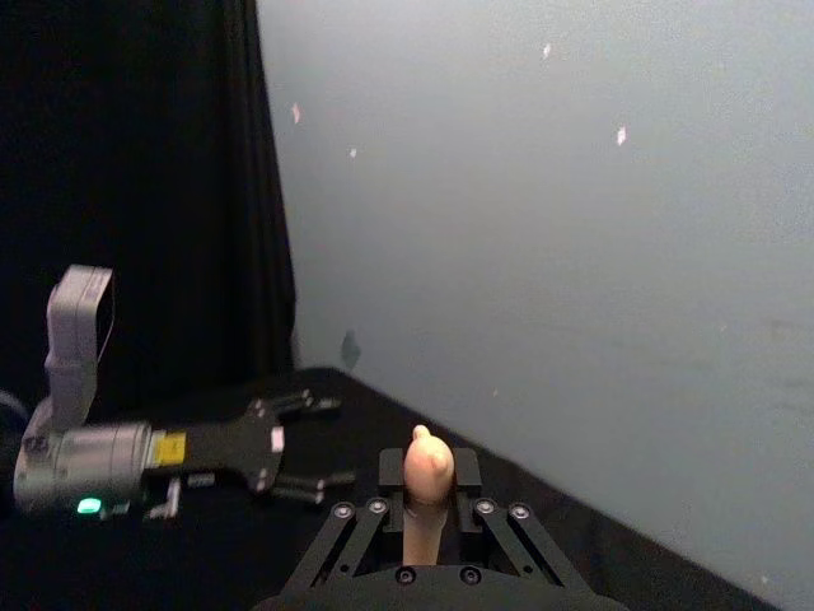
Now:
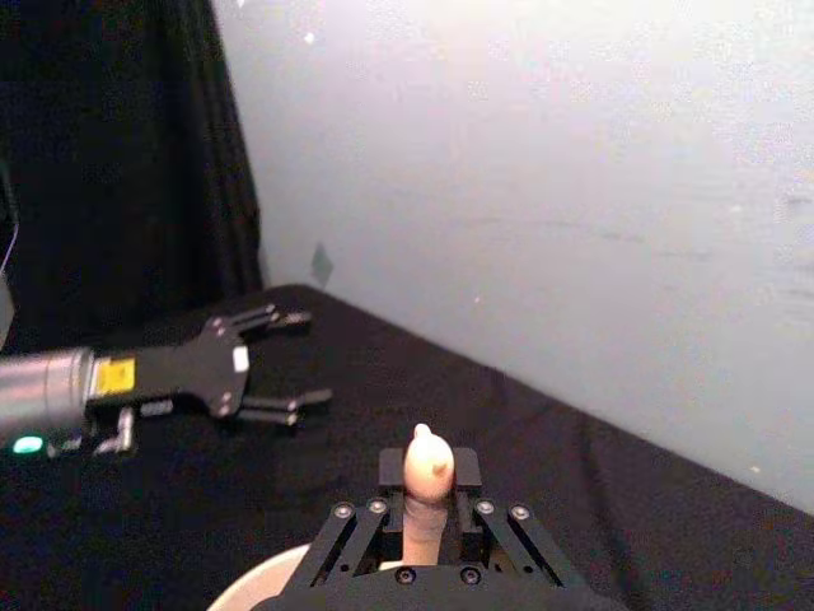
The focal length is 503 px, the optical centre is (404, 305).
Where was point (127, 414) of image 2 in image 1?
[176, 484]
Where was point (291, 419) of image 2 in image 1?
[319, 497]
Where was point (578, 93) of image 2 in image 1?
[584, 218]
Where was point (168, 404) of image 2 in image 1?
[211, 477]
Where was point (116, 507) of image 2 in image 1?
[147, 573]
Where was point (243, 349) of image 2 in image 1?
[280, 430]
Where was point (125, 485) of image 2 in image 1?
[157, 553]
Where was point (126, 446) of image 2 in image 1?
[173, 513]
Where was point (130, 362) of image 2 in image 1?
[182, 436]
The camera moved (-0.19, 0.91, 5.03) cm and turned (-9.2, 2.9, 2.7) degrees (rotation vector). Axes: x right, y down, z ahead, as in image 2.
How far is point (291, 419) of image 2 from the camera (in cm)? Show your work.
In image 1: (319, 497)
Lens distortion: small
Corrected for the turn = (319, 497) rotated by (9.2, -2.9, -2.7) degrees = (304, 415)
Parallax in x = 304 − 291 = 13 px
Pixels from centre = 304 − 404 = -100 px
Depth = (focal length × move right − pixels from centre × move ahead) / parallax = (503 × (-0.19) − (-100) × 5.03) / 13 = (-95.57 − (-503)) / 13 = 407.43 / 13 = 31.3 cm
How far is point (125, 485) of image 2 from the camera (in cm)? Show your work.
In image 1: (157, 553)
Lens distortion: small
Corrected for the turn = (157, 553) rotated by (9.2, -2.9, -2.7) degrees = (152, 475)
Parallax in x = 152 − 125 = 27 px
Pixels from centre = 152 − 404 = -252 px
Depth = (focal length × move right − pixels from centre × move ahead) / parallax = (503 × (-0.19) − (-252) × 5.03) / 27 = (-95.57 − (-1267.56)) / 27 = 1171.99 / 27 = 43.4 cm
